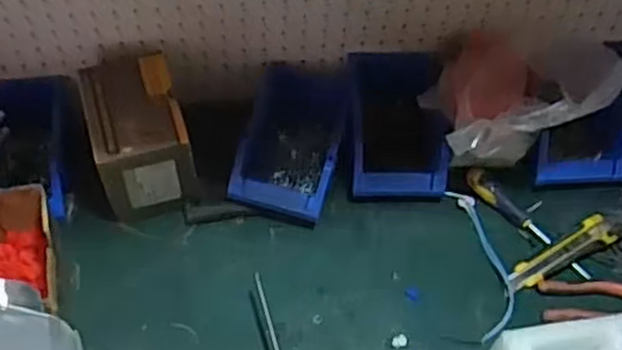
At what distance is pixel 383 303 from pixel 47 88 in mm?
489

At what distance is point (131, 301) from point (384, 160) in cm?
39.0

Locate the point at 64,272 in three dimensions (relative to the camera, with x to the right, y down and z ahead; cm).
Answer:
(-29.6, 11.7, 85.8)

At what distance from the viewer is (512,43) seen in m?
0.852

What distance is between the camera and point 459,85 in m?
0.836

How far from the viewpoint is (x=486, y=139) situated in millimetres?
825

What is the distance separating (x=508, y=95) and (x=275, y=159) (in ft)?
0.973

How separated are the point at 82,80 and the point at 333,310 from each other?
0.401 meters

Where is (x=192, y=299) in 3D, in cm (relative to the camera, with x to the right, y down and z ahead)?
(-14.1, 14.7, 85.1)

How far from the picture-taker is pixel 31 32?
0.872 metres

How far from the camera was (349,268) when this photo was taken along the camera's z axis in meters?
0.875

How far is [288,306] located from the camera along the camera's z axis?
841 millimetres

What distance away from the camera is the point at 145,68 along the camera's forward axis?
2.823 feet

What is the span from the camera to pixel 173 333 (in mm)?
827

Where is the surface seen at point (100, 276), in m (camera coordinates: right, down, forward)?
(-0.255, 0.122, 0.867)

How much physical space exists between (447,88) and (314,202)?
0.201 metres

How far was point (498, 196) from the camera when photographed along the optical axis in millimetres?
931

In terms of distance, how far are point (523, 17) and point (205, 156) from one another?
1.483 feet
